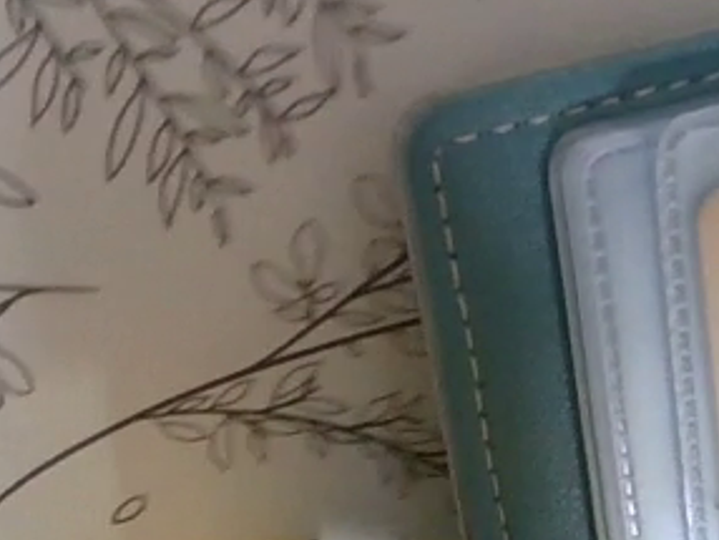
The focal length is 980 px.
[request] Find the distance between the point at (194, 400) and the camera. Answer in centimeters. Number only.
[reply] 9.2
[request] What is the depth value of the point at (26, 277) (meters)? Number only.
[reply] 0.086
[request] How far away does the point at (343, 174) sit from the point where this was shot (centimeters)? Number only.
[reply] 8.6
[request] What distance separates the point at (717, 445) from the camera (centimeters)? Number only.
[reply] 8.6
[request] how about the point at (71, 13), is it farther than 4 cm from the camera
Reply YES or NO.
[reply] YES
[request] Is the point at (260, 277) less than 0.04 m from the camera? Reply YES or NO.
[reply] NO
